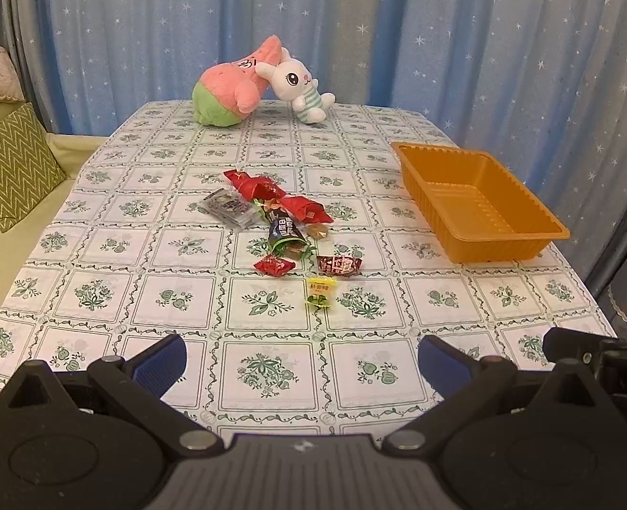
Let me know the depth of the spot at pixel x=44, y=463. [cm]
4.2 cm
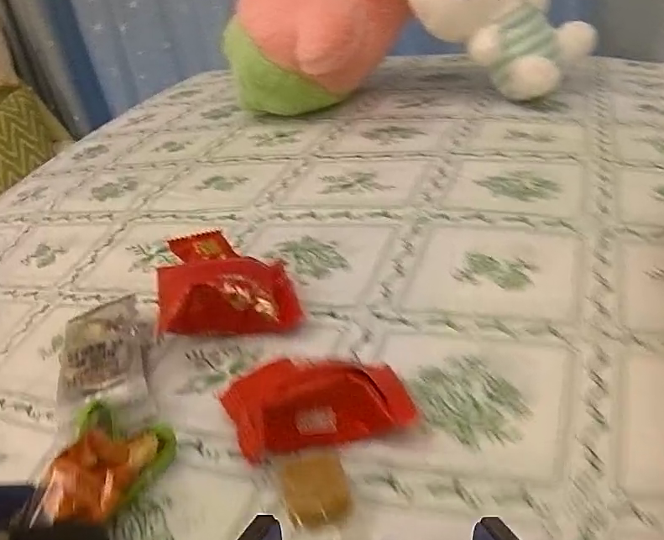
Let me know the depth of the spot at pixel x=508, y=51. [cm]
47.0 cm
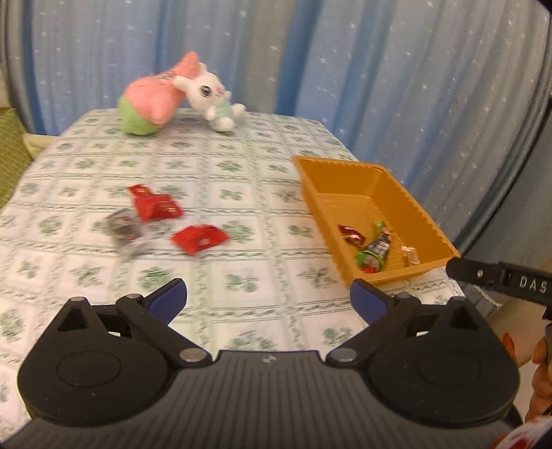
Let me know the depth of the spot at pixel x=422, y=27. [cm]
58.1 cm
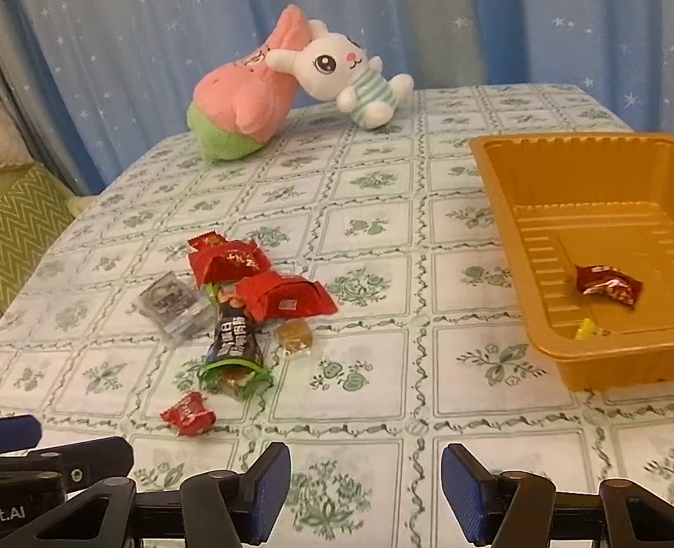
Let me know the depth of the spot at pixel x=145, y=286. [cm]
43.8 cm
